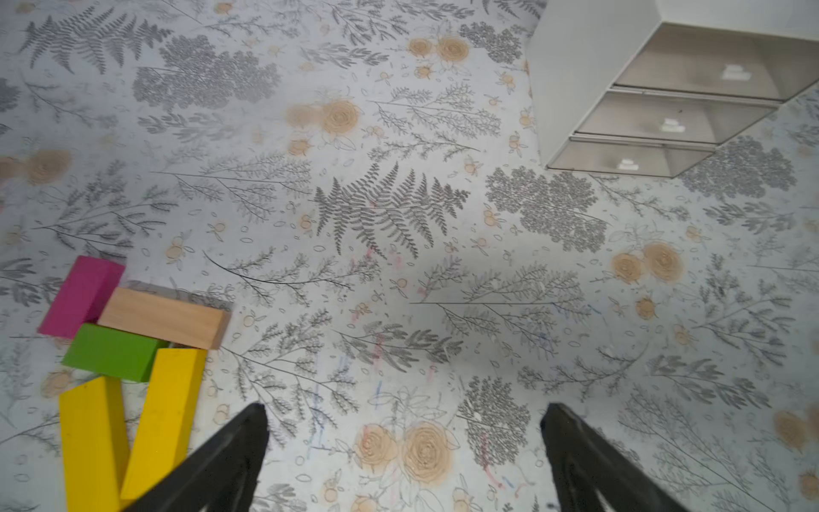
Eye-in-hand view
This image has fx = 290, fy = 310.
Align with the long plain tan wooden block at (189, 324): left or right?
left
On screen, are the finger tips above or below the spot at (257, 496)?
above
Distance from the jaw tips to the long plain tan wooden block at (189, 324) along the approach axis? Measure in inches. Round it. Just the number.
5
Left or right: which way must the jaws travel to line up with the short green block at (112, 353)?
left
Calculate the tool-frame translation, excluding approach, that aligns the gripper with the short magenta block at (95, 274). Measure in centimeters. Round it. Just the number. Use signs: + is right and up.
[-26, -3]
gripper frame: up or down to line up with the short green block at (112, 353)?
down
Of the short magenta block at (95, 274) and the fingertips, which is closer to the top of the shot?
the short magenta block at (95, 274)
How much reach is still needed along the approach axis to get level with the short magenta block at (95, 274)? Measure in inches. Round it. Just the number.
6
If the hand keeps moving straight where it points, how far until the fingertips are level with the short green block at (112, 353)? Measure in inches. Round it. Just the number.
4
